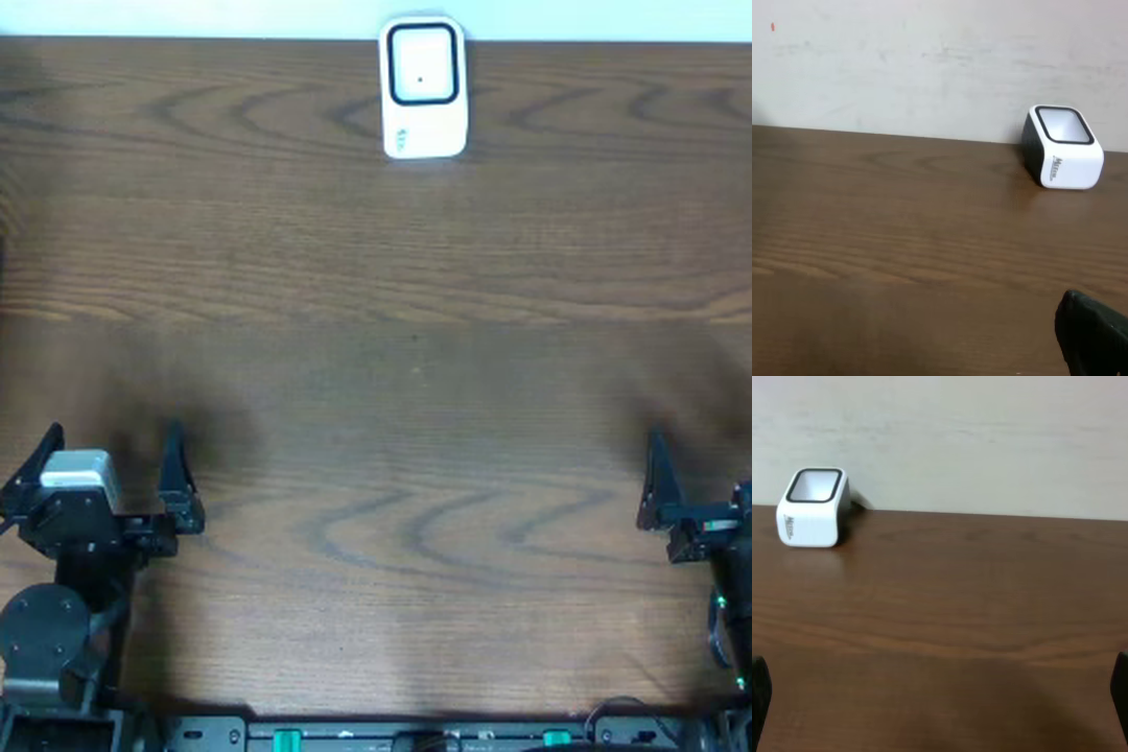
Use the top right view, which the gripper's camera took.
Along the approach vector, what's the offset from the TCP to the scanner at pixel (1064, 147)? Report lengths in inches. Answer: Something like 14.6 inches.
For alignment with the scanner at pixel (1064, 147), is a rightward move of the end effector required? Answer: Yes.
